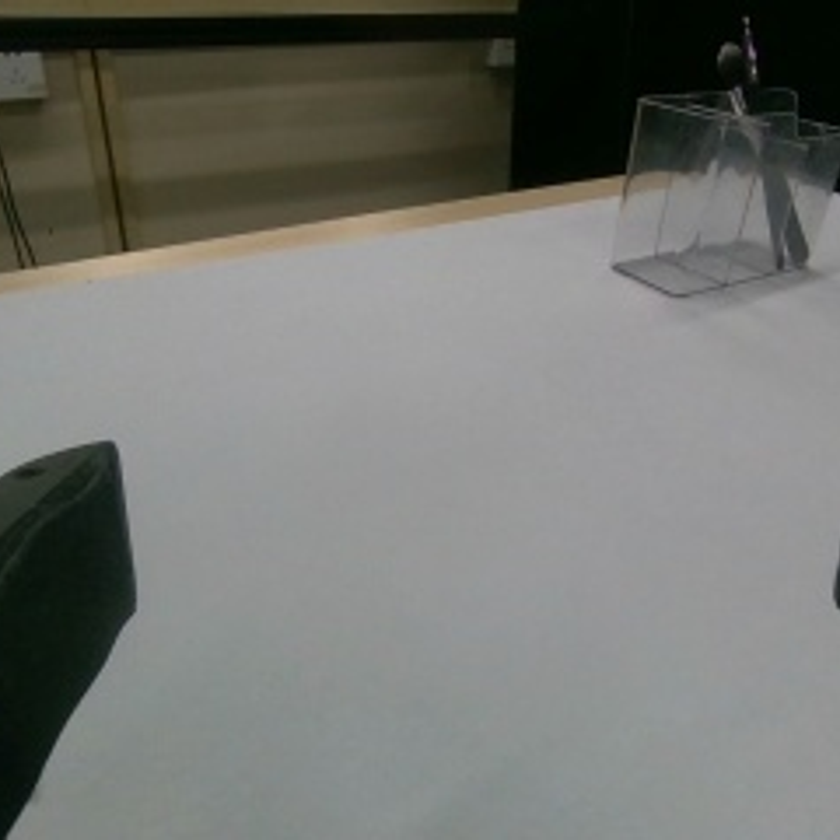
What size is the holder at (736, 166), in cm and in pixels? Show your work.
Actual size ≈ 12.4 cm
Edge pixels: (715, 288), (749, 91)
Size in the image = √((749 - 715)² + (288 - 91)²) = 200 px
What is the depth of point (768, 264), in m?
0.462
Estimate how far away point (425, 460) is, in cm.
29.3
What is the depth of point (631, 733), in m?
0.194
